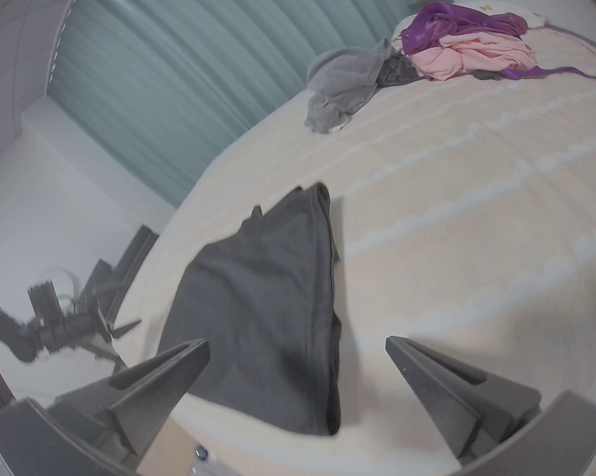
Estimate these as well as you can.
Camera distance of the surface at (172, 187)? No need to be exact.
212 centimeters
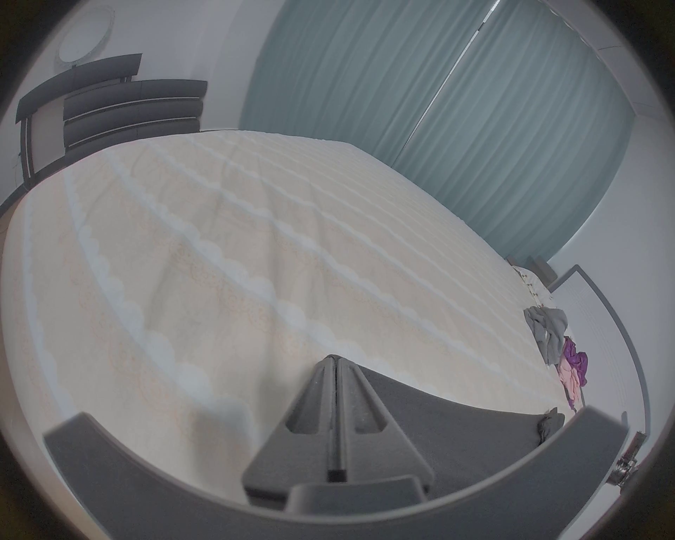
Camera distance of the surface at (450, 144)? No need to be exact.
103 centimeters
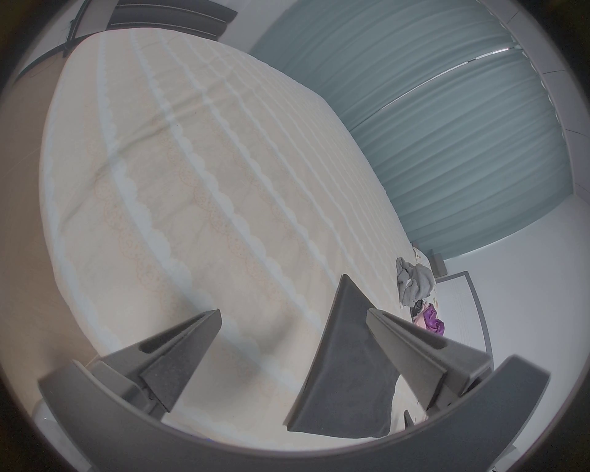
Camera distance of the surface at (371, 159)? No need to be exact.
133 centimeters
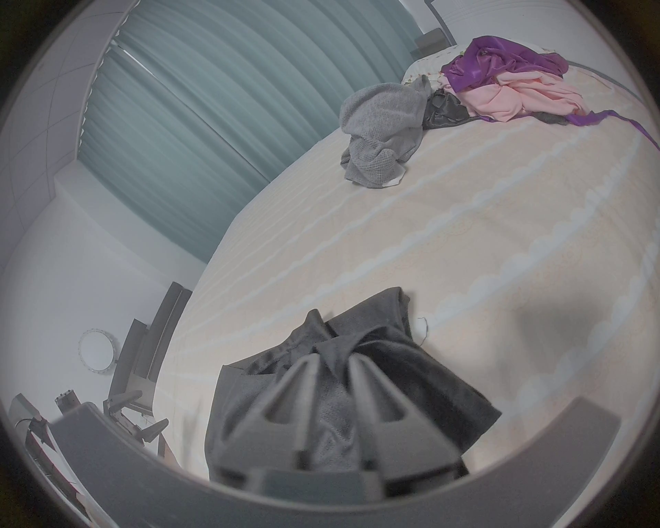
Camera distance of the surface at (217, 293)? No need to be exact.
48 centimeters
